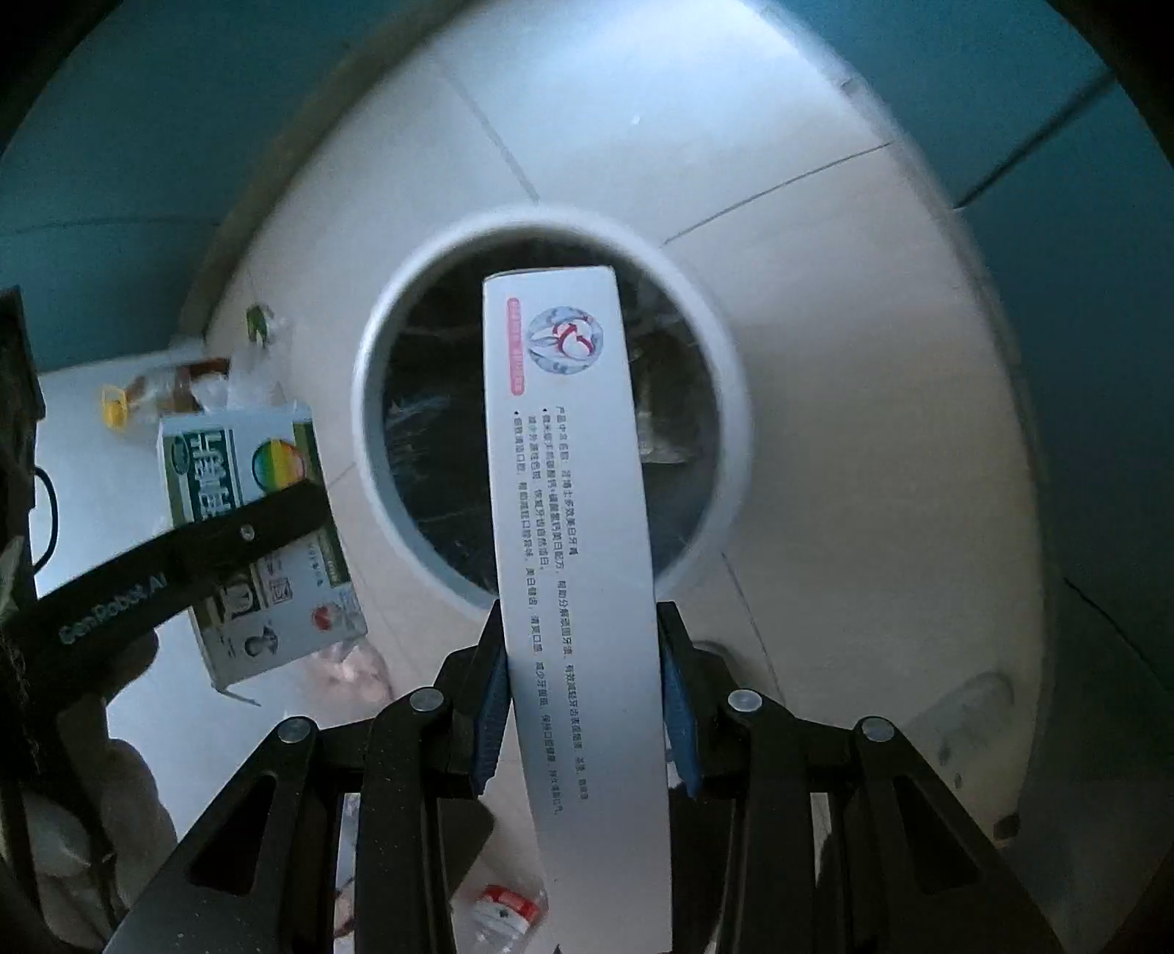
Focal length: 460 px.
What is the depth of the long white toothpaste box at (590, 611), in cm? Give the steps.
Real span ≈ 3.6 cm
Opposite edges: (503, 617), (656, 607)
Apparent span = √((656 - 503)² + (617 - 607)²) = 153 px
Distance = focal length · real span / apparent span = 460 · 3.6 / 153 = 10.8 cm
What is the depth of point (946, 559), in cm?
34.0
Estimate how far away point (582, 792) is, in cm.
9.7
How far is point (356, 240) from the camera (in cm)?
47.6
